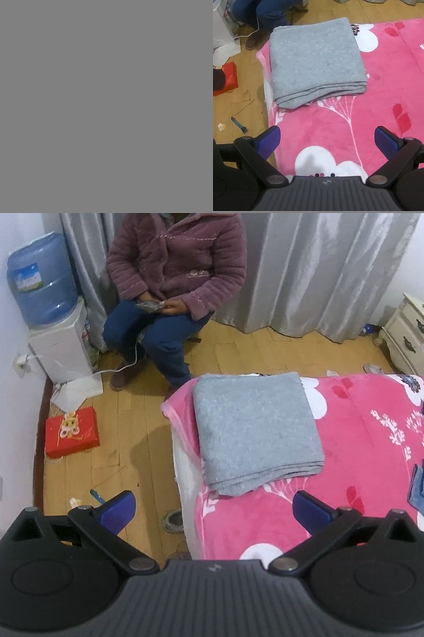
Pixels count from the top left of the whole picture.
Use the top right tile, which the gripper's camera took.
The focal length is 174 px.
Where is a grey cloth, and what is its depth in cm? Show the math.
Pixel: (316, 61)
Opposite edges: (271, 71), (359, 51)
Apparent size = sqrt((359 - 271)^2 + (71 - 51)^2) = 90 px
Real size ≈ 23.9 cm
Distance from the camera = focal length * real size / apparent size = 174 * 23.9 / 90 = 46.2 cm
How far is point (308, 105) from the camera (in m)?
0.44
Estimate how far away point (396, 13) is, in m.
1.27
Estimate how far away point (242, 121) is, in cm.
91.7
